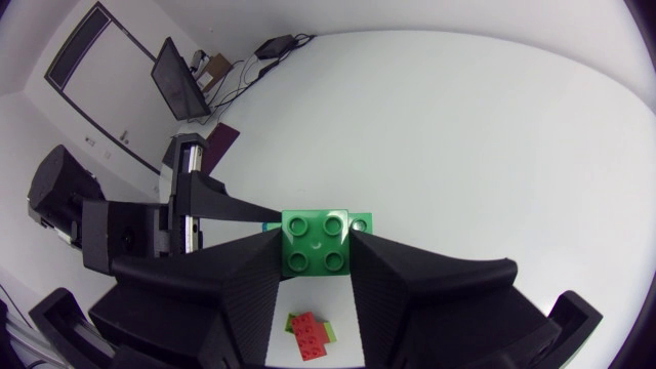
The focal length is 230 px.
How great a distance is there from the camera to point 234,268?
0.159 feet

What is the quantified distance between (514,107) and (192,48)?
112.01 inches

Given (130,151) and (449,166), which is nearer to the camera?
(449,166)

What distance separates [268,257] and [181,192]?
102mm

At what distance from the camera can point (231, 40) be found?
4.955ft

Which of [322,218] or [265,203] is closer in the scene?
[322,218]

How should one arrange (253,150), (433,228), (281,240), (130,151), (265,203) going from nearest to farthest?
1. (281,240)
2. (433,228)
3. (265,203)
4. (253,150)
5. (130,151)

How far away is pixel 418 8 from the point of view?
48.4cm

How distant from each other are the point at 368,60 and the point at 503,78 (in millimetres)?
357

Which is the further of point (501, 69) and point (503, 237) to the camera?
point (501, 69)

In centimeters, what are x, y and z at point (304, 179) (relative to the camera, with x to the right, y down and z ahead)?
(-2.8, 1.4, 45.2)

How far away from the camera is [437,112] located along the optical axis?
0.369m

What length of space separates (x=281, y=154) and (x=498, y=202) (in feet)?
1.472

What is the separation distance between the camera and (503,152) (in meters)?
0.265

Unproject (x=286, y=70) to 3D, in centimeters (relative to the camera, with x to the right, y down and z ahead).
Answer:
(-12.4, -39.0, 82.4)

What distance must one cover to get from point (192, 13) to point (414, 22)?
5.993 ft

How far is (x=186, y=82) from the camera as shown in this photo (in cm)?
78.7

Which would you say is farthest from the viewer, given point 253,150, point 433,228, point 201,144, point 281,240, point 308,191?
point 253,150

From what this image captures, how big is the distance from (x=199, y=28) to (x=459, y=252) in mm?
2340

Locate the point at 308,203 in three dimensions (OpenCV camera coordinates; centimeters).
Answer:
(-2.0, 5.5, 41.7)

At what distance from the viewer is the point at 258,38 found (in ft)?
4.053

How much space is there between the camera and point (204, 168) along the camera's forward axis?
0.742m

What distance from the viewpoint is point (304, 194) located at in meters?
0.433
